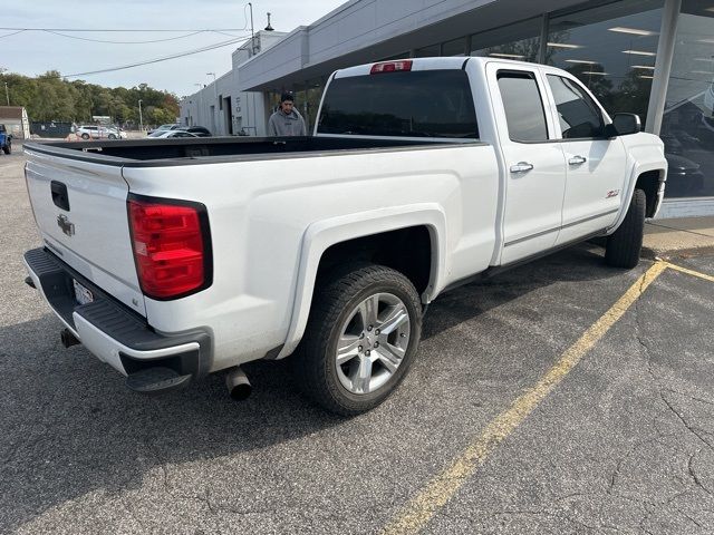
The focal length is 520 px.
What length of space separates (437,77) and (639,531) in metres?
3.00

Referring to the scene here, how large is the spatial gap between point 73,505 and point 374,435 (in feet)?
4.75

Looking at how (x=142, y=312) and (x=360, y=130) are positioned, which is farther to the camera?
(x=360, y=130)

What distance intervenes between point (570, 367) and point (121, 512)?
9.26 ft

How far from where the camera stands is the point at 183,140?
13.6 ft

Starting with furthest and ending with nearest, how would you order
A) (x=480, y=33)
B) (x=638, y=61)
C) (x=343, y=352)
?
(x=480, y=33)
(x=638, y=61)
(x=343, y=352)

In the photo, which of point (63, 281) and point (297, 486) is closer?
point (297, 486)

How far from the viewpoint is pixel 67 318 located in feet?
8.98

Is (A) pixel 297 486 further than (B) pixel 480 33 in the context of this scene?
No

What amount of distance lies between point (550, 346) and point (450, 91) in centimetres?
199

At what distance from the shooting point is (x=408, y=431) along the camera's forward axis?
2844mm

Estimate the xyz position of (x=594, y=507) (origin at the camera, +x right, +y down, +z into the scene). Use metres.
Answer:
(1.05, 1.06, 2.31)

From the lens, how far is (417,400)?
3152 millimetres

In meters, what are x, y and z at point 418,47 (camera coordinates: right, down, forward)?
(1.66, -5.92, 14.05)

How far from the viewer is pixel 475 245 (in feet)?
11.3

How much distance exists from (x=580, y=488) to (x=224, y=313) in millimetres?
1813

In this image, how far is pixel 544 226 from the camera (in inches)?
158

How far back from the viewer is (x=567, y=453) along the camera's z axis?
2.67 m

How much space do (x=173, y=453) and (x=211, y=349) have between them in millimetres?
797

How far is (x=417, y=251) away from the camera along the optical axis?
3250 mm

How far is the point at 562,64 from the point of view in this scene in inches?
384

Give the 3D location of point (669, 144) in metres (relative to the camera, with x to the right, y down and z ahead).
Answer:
(5.05, -1.99, 8.43)

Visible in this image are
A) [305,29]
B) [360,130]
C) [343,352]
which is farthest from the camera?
[305,29]
